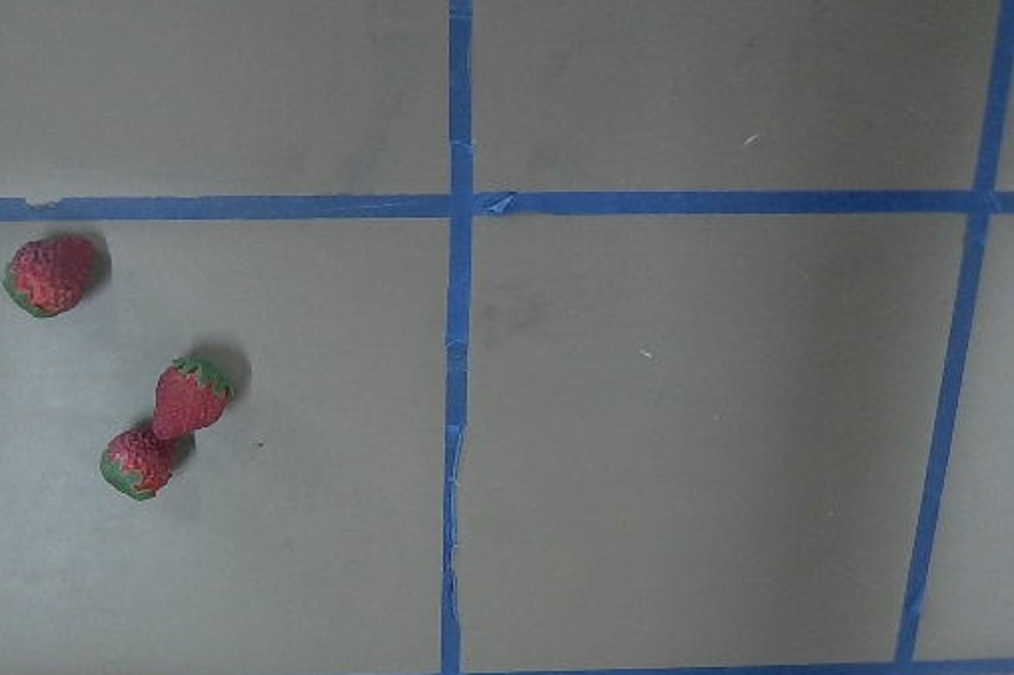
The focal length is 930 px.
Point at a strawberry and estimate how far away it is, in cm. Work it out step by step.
Location: (48, 270)
Edges: (29, 312), (67, 235)
Size in the image = sqrt((67 - 29)**2 + (312 - 235)**2) = 86 px
Physical size ~ 3.7 cm
Distance = focal length * physical size / size in the image = 930 * 3.7 / 86 = 40.0 cm
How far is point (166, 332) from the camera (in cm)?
42.0
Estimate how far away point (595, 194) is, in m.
0.410
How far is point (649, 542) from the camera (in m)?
0.457
